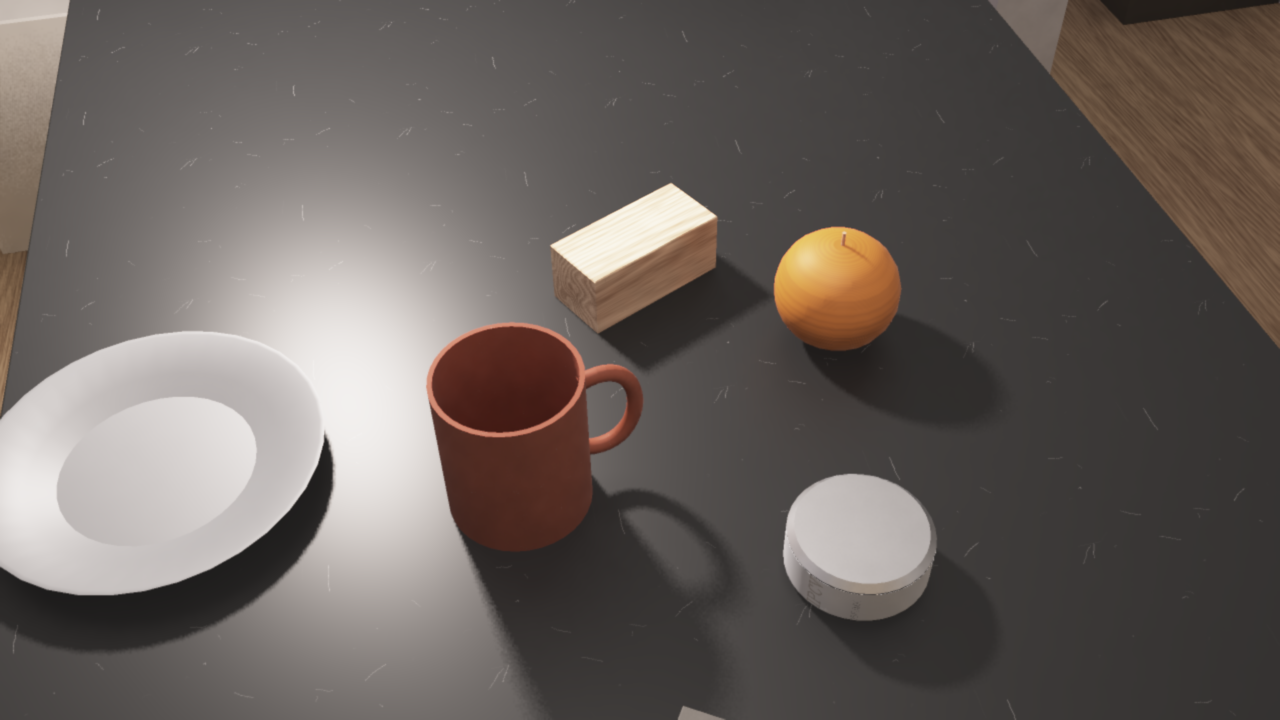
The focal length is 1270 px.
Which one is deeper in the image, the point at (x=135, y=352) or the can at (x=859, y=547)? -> The point at (x=135, y=352)
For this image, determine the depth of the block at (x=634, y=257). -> 87.1 centimeters
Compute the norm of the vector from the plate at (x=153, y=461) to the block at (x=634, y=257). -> 33.9 centimeters
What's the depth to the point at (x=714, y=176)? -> 101.3 centimeters
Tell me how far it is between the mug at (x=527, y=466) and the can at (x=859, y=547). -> 19.1 centimeters
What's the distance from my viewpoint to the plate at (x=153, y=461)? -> 80.6 centimeters
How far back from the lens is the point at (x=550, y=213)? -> 98.3 centimeters
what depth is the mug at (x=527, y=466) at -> 70.5 centimeters
